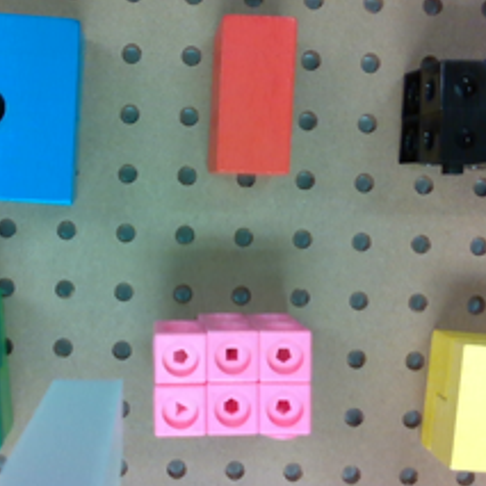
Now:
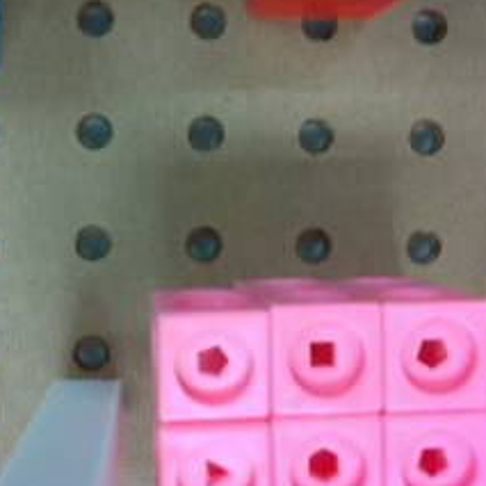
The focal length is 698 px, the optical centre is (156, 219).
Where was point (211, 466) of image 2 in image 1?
[178, 405]
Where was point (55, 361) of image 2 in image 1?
[103, 354]
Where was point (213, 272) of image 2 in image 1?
[187, 309]
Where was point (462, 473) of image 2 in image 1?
[296, 412]
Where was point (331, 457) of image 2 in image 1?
[235, 402]
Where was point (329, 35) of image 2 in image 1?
[251, 184]
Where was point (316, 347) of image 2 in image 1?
[229, 351]
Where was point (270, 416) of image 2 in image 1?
[206, 382]
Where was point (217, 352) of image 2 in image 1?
[182, 352]
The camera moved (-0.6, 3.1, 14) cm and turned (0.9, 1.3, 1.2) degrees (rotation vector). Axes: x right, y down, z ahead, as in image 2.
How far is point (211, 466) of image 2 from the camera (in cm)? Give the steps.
Match in image 1: (178, 405)
Lens distortion: small
Corrected for the turn = (178, 405) rotated by (-0.9, -1.3, -1.2) degrees = (166, 416)
Disparity in y = 416 - 466 = -50 px
Pixels from centre = 416 - 219 = 197 px
Depth = (focal length * move down - pixels from centre * move ahead) / disparity = (698 * 3.1 - 197 * 14) / (-50) = (2163.8 - 2758) / (-50) = -594.2 / (-50) = 11.9 cm
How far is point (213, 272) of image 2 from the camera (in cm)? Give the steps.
Match in image 1: (187, 309)
Lens distortion: small
Corrected for the turn = (187, 309) rotated by (-0.9, -1.3, -1.2) degrees = (173, 320)
Disparity in y = 320 - 272 = 48 px
Pixels from centre = 320 - 219 = 101 px
Depth = (focal length * move down - pixels from centre * move ahead) / disparity = (698 * 3.1 - 101 * 14) / 48 = (2163.8 - 1414) / 48 = 749.8 / 48 = 15.6 cm
